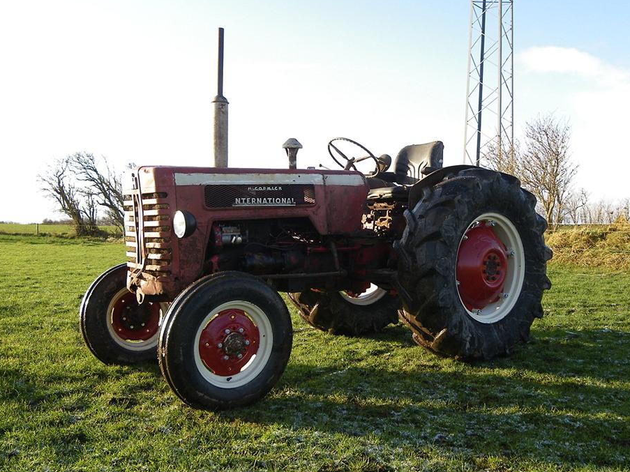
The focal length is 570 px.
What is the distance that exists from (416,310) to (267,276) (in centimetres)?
119

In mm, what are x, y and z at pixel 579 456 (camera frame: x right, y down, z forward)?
(1383, 1153, 2857)

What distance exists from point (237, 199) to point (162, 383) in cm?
150

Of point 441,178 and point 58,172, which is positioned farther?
point 58,172

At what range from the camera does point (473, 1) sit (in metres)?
20.4

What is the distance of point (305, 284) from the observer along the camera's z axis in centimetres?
475

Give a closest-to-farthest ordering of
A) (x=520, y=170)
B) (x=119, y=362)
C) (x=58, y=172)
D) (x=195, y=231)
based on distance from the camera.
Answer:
1. (x=195, y=231)
2. (x=119, y=362)
3. (x=520, y=170)
4. (x=58, y=172)

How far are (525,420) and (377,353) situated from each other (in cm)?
199

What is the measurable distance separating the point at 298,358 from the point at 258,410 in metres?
1.43

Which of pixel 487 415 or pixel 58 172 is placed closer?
pixel 487 415

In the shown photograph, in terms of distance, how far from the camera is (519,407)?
364cm

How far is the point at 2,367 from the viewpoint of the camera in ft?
15.4

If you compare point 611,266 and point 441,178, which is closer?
point 441,178

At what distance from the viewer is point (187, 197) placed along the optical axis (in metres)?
4.10

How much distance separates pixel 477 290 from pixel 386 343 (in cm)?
120

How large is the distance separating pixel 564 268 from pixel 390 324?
8285 mm

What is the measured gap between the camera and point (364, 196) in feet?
16.5

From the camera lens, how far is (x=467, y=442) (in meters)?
3.08

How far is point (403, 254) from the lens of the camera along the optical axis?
4381 millimetres

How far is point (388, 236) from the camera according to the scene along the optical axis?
16.9ft

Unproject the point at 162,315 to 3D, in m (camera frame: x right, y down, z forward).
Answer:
(-1.28, 0.67, 4.85)

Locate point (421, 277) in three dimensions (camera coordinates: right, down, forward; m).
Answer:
(0.82, 0.32, 4.35)

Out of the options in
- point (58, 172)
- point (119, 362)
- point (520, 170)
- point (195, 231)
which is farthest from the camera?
point (58, 172)
